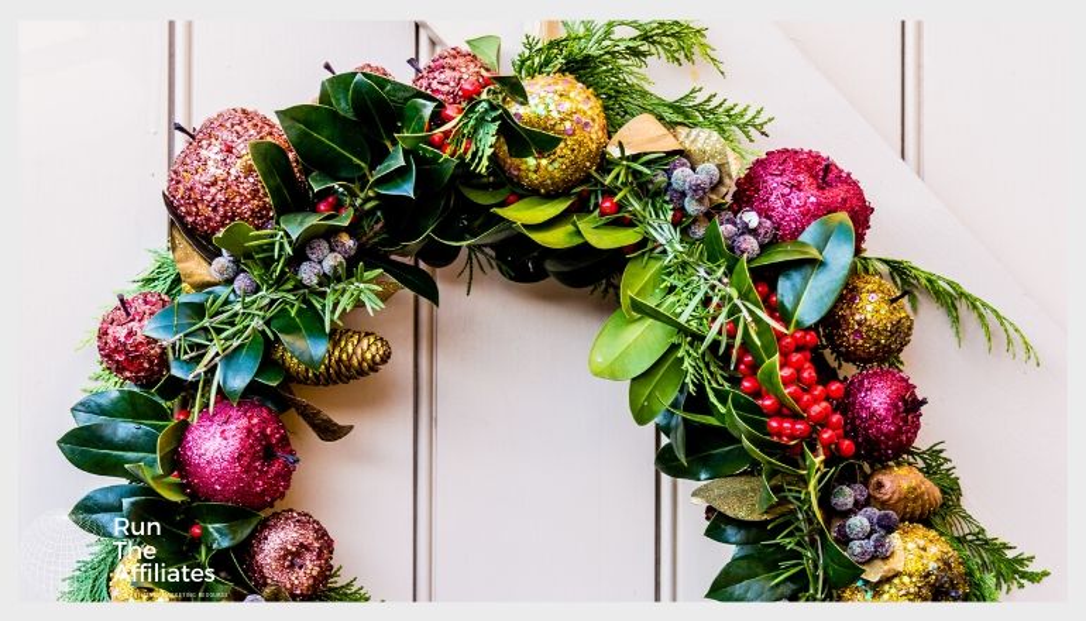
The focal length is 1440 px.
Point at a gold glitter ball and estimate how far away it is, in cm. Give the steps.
Position in the image: (917, 572)
Endpoints: (837, 599), (961, 558)
Apparent span = sqrt((961 - 837)**2 + (599 - 558)**2) = 131 px
Physical span ~ 6.9 cm
Distance from the camera = focal length * physical span / apparent span = 1440 * 6.9 / 131 = 75.8 cm
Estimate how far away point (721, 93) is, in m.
0.850
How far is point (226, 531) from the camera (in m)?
0.768
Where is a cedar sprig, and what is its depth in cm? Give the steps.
Position in the image: (629, 79)
Endpoints: (528, 37), (770, 119)
Apparent span = sqrt((770 - 528)**2 + (119 - 37)**2) = 256 px
Physical span ~ 14.5 cm
Distance from the camera = focal length * physical span / apparent span = 1440 * 14.5 / 256 = 81.6 cm
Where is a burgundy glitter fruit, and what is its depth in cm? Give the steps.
Position in the image: (800, 192)
Endpoints: (736, 181), (873, 209)
Apparent span = sqrt((873 - 736)**2 + (209 - 181)**2) = 140 px
Physical span ~ 7.6 cm
Distance from the camera = focal length * physical span / apparent span = 1440 * 7.6 / 140 = 78.2 cm
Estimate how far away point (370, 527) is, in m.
0.841
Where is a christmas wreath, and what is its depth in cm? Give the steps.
Position in the image: (531, 212)
Endpoints: (114, 311), (1031, 346)
Apparent span = sqrt((1031 - 114)**2 + (346 - 311)**2) = 918 px
Physical span ~ 49.6 cm
Distance from the camera = focal length * physical span / apparent span = 1440 * 49.6 / 918 = 77.8 cm
